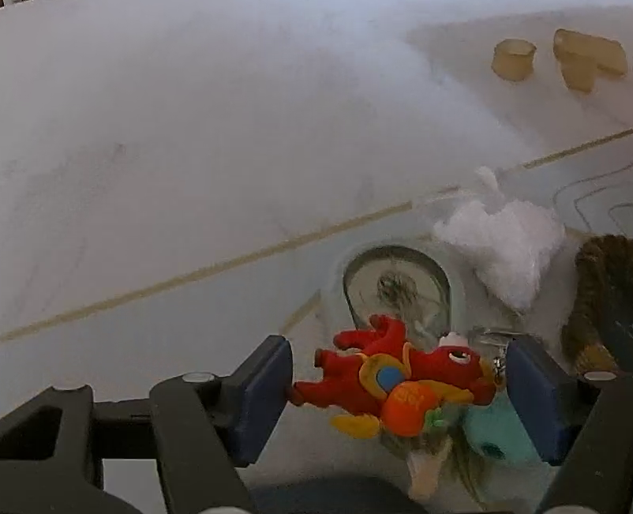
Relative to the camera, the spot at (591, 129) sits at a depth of 31.1 cm.
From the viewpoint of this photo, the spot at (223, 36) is 35.5 cm away.
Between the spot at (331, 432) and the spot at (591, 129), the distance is 23.7 cm.
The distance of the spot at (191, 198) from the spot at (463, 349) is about 14.9 cm.
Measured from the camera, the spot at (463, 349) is 15.4 cm away.
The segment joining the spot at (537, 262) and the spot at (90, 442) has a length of 18.0 cm.
